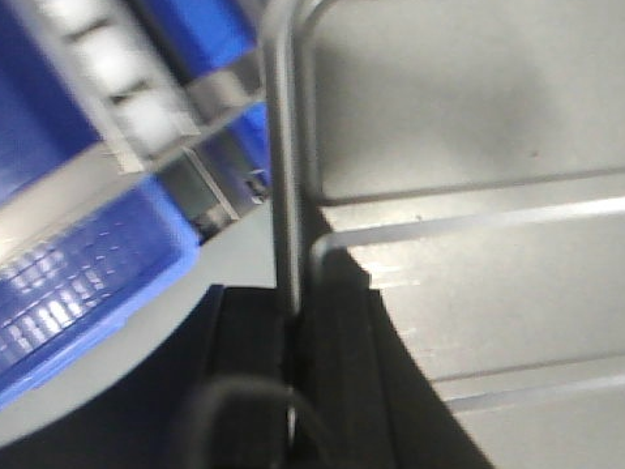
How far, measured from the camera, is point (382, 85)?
5.07 inches

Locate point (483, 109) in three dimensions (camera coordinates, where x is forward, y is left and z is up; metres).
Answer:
(0.136, -0.036, 0.026)

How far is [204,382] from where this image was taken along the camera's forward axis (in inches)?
3.39

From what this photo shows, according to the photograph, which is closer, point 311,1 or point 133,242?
point 311,1

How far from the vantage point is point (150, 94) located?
1.019 ft

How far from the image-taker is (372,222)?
0.139 metres

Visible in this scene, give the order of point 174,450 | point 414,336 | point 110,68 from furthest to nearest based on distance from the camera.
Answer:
point 110,68
point 414,336
point 174,450

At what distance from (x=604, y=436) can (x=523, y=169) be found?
9.4 cm

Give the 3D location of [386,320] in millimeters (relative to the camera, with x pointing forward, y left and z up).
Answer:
(102, -12, -13)

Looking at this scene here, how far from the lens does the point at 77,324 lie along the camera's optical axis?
0.786m

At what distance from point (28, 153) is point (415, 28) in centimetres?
73.4

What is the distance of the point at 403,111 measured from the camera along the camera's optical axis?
13.2cm

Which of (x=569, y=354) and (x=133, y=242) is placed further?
(x=133, y=242)

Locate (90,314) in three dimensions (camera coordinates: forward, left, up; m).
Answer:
(0.787, 0.271, -0.097)

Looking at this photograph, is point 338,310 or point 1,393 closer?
point 338,310

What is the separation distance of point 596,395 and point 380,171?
0.314 ft

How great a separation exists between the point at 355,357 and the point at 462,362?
0.281 ft

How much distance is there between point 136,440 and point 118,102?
0.847 ft

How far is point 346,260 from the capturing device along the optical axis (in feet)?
0.381

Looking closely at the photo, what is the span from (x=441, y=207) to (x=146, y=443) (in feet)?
0.298

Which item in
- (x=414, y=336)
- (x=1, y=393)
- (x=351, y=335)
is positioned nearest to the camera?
(x=351, y=335)

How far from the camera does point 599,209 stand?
15.5cm

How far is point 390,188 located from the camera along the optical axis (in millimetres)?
139
